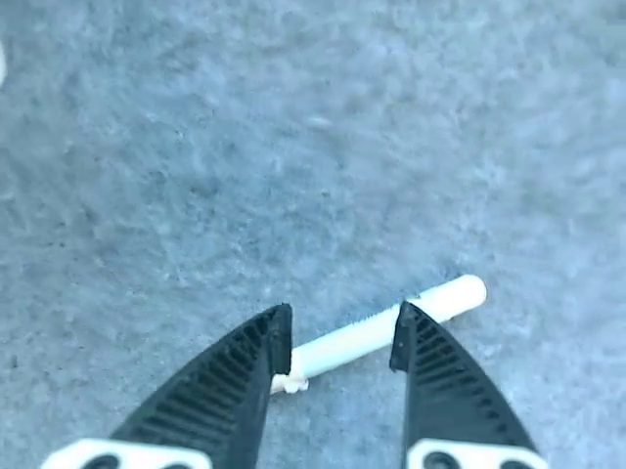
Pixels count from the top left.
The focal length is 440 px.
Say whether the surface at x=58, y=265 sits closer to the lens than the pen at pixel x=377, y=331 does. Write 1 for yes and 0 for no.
0
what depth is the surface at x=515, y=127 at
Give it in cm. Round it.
~15 cm
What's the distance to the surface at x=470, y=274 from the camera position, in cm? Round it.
~16 cm
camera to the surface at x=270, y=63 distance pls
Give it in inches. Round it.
~6 in
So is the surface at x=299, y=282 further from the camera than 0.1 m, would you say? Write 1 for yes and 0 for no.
1
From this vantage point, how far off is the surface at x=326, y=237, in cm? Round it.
~16 cm
